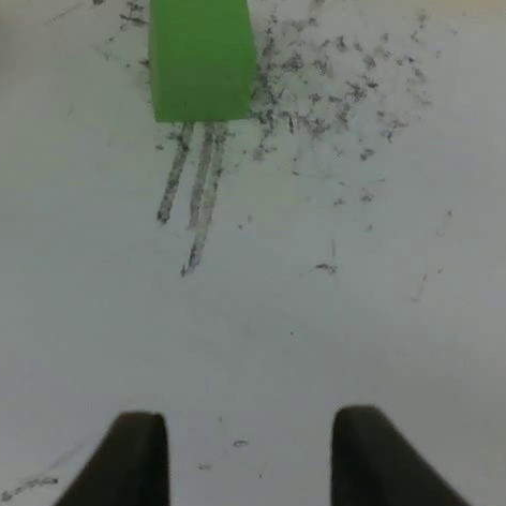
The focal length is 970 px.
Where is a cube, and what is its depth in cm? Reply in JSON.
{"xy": [199, 18], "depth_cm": 34.1}
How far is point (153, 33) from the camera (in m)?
0.34
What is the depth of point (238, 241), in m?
0.33
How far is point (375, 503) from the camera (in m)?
0.09
